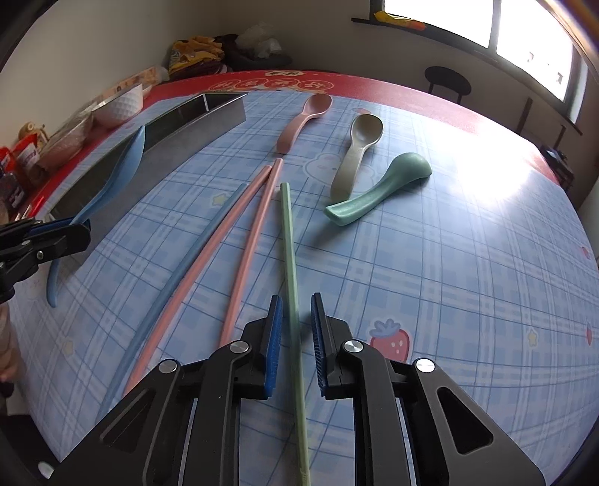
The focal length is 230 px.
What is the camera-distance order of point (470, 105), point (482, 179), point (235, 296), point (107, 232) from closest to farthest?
1. point (235, 296)
2. point (107, 232)
3. point (482, 179)
4. point (470, 105)

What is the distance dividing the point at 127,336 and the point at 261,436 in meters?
0.107

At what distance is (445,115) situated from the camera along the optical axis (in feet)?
1.033

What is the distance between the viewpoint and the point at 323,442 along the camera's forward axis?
85mm

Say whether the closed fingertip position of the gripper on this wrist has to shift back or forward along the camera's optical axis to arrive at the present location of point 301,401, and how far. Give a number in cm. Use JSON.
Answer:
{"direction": "back", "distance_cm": 3.0}

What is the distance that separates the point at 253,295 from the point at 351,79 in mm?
523

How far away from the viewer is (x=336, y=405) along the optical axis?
0.320 ft

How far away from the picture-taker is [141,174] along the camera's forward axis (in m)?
0.180

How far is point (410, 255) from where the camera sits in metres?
0.147

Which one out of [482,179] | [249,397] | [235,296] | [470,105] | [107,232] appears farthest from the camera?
[470,105]

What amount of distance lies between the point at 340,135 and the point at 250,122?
0.121 m

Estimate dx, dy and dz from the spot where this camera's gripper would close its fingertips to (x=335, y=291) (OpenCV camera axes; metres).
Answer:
(0.023, -0.011, 0.006)

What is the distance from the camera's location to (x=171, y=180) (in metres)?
0.207

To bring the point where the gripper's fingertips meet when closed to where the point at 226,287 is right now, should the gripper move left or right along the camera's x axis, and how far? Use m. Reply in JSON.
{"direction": "left", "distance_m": 0.044}

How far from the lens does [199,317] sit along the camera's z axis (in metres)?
0.127

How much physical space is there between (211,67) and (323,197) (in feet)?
2.942

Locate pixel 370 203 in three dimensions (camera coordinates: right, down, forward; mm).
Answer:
(57, -34, 167)

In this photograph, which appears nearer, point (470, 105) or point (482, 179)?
point (482, 179)

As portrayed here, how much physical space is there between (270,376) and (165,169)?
0.224m

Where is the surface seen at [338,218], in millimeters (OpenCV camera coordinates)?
(28, -19, 146)

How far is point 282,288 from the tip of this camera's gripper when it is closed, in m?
0.017

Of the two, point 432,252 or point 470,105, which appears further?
point 470,105

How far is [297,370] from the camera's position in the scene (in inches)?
4.29

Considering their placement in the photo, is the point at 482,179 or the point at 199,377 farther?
the point at 482,179

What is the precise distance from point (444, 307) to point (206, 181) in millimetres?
221

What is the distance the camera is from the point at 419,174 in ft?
0.595

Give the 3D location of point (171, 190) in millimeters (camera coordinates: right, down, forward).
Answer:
(-121, -57, 198)
